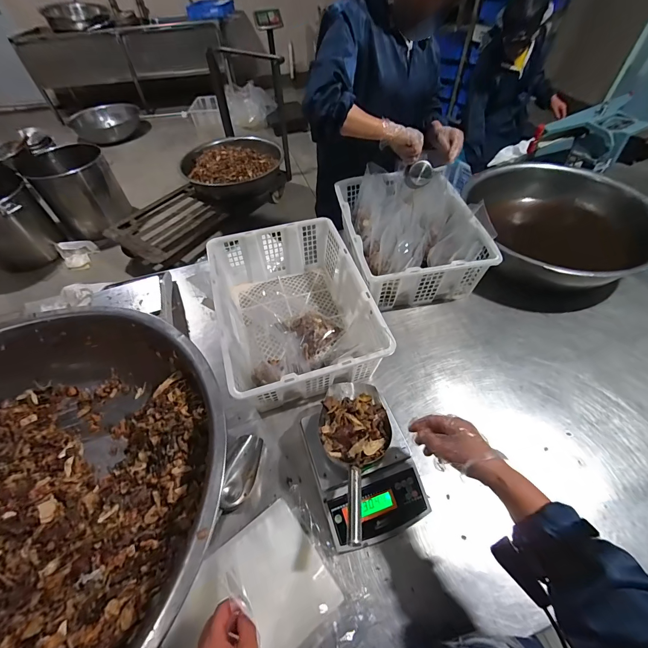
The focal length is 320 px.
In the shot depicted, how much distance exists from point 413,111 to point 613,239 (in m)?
0.709

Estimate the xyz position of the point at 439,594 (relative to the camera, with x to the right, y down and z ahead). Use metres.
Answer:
(0.203, 0.474, 0.557)

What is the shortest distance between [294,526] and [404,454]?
0.814ft

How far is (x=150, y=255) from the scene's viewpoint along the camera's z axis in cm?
201.1

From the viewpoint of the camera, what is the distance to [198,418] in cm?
62.5

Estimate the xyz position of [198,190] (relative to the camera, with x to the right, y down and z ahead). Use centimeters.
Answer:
(-95.4, -101.6, 241.6)

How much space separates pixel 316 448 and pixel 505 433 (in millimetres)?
438

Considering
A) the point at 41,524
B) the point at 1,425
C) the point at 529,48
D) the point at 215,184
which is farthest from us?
the point at 215,184

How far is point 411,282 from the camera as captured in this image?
2.772ft

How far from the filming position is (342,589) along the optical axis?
1.803ft

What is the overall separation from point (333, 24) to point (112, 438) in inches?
46.08

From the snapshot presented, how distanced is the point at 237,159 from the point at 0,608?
2578 millimetres

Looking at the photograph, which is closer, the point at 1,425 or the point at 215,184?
the point at 1,425

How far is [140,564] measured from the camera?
580 mm

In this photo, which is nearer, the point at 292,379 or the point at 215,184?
the point at 292,379

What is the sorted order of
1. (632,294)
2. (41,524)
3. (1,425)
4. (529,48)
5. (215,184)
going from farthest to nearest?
(215,184), (529,48), (632,294), (1,425), (41,524)

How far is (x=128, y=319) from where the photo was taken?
70.8 cm

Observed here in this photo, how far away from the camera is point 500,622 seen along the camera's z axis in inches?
20.82

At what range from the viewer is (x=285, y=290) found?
977mm

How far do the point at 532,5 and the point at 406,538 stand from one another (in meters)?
2.182

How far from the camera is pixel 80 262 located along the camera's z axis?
2350 millimetres

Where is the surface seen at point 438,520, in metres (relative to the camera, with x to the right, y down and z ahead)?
(0.221, 0.379, 0.615)

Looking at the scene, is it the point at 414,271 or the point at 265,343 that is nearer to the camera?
the point at 265,343
